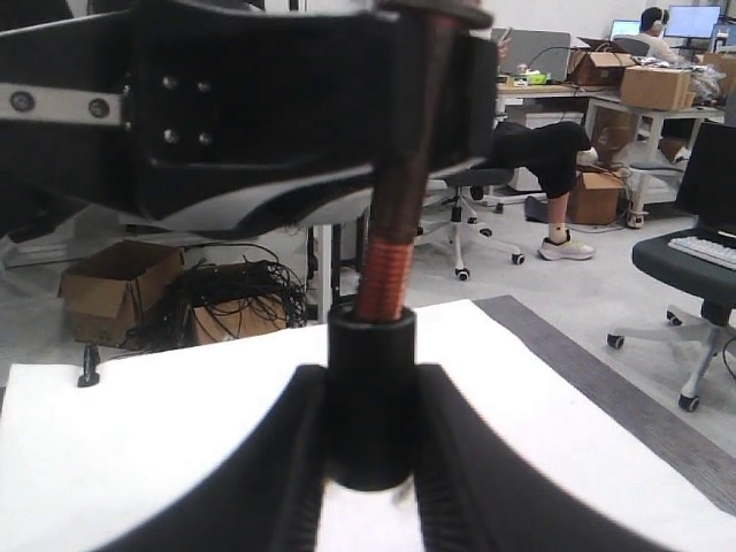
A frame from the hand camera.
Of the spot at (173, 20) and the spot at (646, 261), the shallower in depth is the spot at (173, 20).
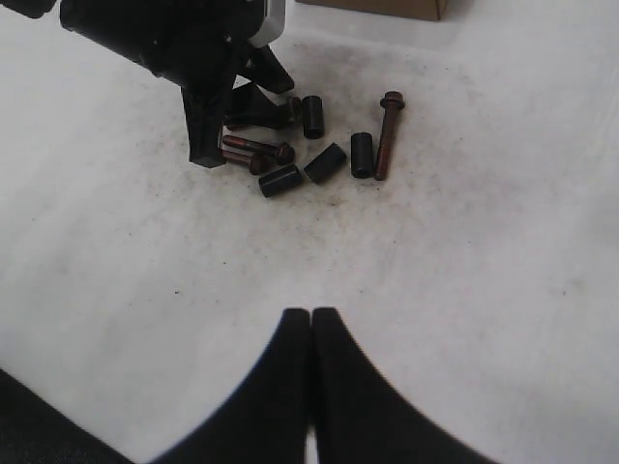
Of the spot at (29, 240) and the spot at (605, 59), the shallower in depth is the spot at (605, 59).
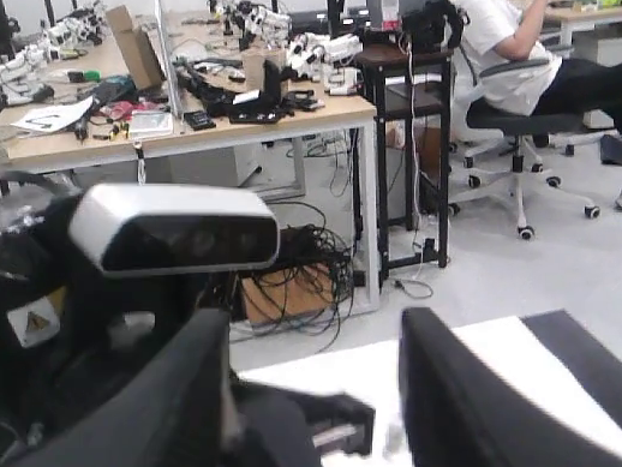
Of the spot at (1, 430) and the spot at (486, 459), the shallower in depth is the spot at (486, 459).
